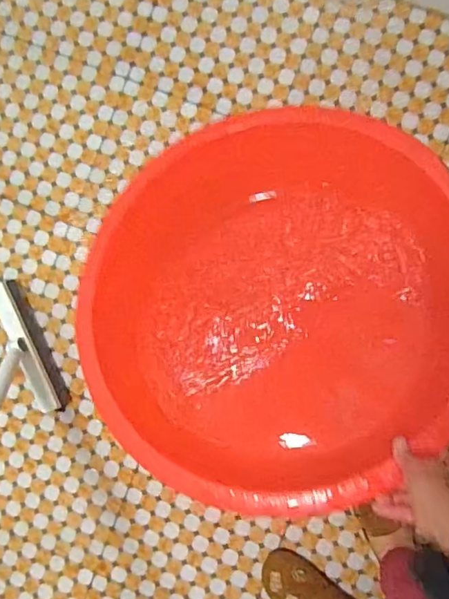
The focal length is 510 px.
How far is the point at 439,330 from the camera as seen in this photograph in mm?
819

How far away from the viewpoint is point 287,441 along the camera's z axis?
0.864 metres

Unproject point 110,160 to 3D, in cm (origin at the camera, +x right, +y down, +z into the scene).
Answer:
(-22.2, -26.9, 98.3)

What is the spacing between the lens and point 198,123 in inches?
38.54

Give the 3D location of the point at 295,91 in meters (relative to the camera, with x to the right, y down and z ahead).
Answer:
(0.131, -0.388, 0.969)

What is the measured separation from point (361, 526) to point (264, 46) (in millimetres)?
896

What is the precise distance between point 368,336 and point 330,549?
15.86 inches

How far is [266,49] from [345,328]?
1.776 ft

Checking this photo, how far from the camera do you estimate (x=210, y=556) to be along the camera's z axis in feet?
3.102

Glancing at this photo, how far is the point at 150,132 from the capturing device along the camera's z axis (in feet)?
3.205

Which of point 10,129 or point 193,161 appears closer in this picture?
point 193,161

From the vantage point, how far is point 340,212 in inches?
35.62

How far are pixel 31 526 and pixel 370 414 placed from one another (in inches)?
26.41

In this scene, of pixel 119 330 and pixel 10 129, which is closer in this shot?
pixel 119 330

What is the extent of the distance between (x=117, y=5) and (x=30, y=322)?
63.7 cm

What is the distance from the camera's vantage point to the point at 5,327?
931 mm

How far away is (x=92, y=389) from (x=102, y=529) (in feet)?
1.173

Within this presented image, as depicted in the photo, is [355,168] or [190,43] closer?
[355,168]

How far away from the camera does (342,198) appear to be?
0.900 m

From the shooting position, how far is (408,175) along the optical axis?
83.5cm

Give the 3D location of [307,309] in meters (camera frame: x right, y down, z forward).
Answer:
(0.141, 0.017, 0.881)
